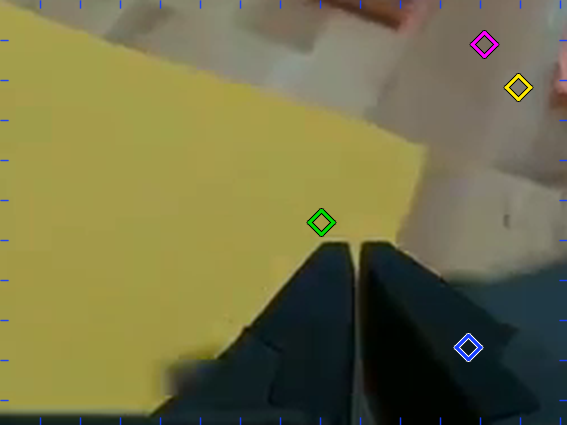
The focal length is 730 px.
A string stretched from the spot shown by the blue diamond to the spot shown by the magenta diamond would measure 12 inches.
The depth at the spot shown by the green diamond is 11 inches.
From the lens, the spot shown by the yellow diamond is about 14 inches away.
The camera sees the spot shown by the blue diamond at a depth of 3 inches.
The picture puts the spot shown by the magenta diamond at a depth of 14 inches.
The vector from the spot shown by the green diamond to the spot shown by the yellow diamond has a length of 5 inches.
